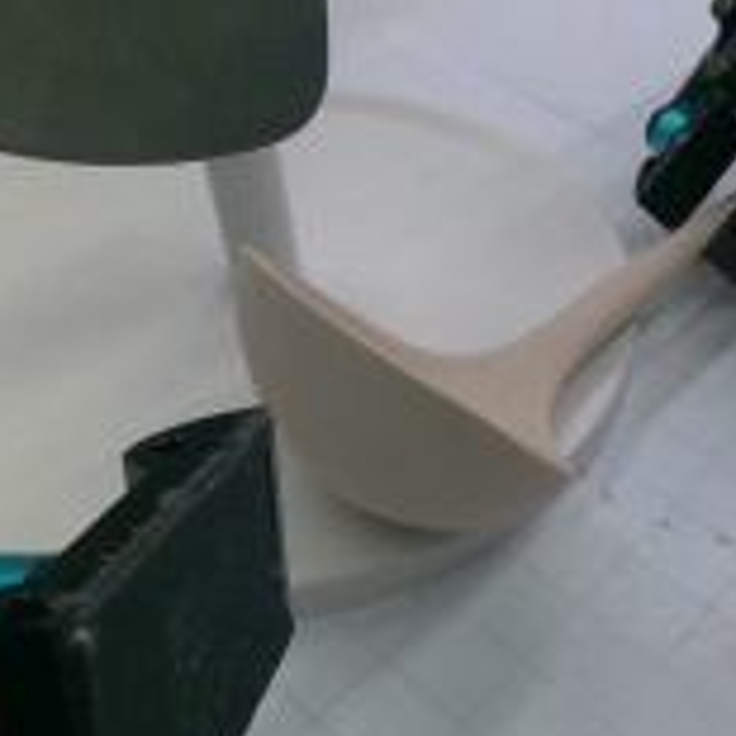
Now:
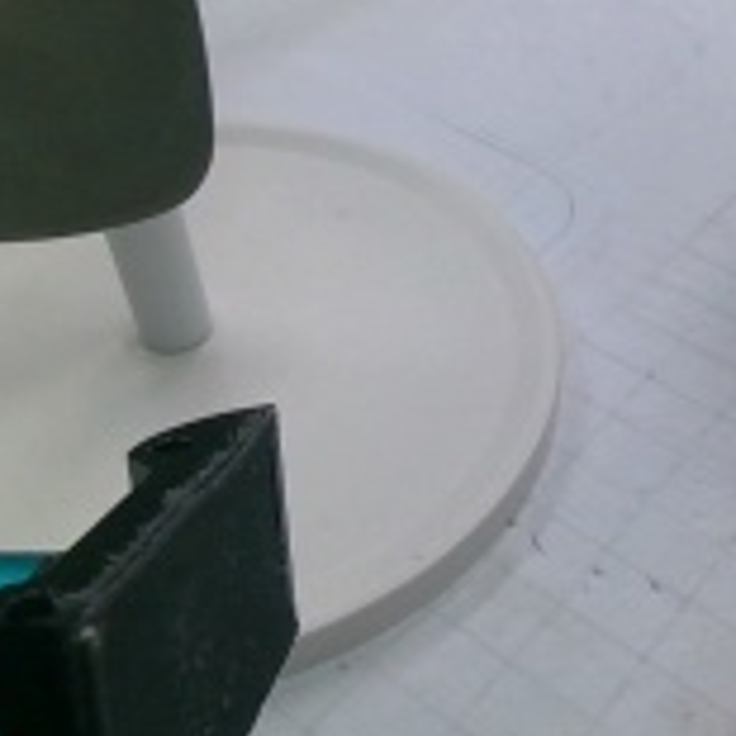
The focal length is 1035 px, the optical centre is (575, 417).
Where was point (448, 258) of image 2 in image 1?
[529, 222]
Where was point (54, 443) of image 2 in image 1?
[152, 377]
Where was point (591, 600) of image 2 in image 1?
[658, 550]
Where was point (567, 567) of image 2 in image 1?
[636, 518]
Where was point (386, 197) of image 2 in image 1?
[471, 163]
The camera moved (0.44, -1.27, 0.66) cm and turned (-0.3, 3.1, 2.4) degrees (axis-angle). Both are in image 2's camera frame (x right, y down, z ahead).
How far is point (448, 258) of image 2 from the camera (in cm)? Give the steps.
Match in image 1: (529, 222)
Lens distortion: small
Corrected for the turn = (529, 222) rotated by (0.3, -3.1, -2.4) degrees = (464, 219)
Disparity in y = 219 - 258 = -39 px
Pixels from centre = 219 - 417 = -198 px
Depth = (focal length * move down - pixels from centre * move ahead) / disparity = (1035 * (-1.27) - (-198) * 0.66) / (-39) = (-1314.45 - (-130.68)) / (-39) = -1183.77 / (-39) = 30.4 cm
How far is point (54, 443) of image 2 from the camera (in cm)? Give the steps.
Match in image 1: (152, 377)
Lens distortion: small
Corrected for the turn = (152, 377) rotated by (0.3, -3.1, -2.4) degrees = (84, 390)
Disparity in y = 390 - 443 = -53 px
Pixels from centre = 390 - 417 = -27 px
Depth = (focal length * move down - pixels from centre * move ahead) / disparity = (1035 * (-1.27) - (-27) * 0.66) / (-53) = (-1314.45 - (-17.82)) / (-53) = -1296.63 / (-53) = 24.5 cm
